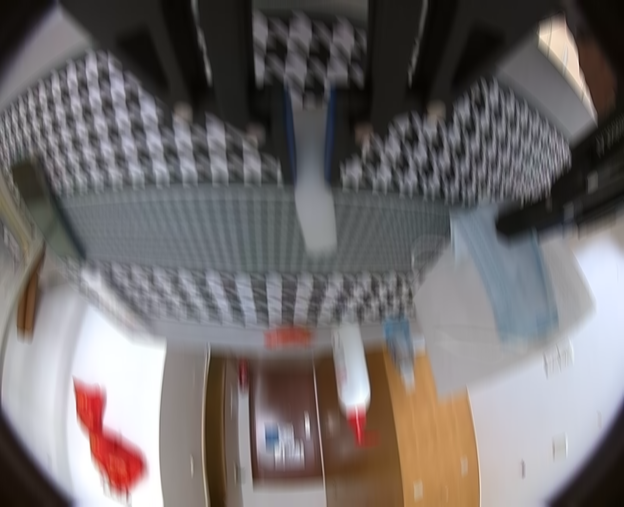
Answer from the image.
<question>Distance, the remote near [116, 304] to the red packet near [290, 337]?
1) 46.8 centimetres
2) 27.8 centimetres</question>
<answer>2) 27.8 centimetres</answer>
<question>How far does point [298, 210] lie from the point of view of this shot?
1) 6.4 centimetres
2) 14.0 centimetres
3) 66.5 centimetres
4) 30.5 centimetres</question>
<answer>2) 14.0 centimetres</answer>
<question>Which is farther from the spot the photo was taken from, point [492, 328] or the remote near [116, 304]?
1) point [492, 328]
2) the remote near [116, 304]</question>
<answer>2) the remote near [116, 304]</answer>
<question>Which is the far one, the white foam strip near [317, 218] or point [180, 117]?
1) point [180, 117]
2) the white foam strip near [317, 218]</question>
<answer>2) the white foam strip near [317, 218]</answer>
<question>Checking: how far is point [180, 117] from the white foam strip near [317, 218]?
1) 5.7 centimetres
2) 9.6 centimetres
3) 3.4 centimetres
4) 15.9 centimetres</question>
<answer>2) 9.6 centimetres</answer>
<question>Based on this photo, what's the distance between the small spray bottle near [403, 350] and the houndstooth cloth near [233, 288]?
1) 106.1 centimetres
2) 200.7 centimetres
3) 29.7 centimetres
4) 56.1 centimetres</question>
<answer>3) 29.7 centimetres</answer>
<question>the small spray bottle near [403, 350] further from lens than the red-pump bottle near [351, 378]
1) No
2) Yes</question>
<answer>2) Yes</answer>
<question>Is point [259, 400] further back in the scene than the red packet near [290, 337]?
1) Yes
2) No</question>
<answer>1) Yes</answer>
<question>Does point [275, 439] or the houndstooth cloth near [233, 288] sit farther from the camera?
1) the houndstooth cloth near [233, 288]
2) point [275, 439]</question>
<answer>2) point [275, 439]</answer>
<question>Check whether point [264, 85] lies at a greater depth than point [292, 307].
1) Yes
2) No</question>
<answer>2) No</answer>
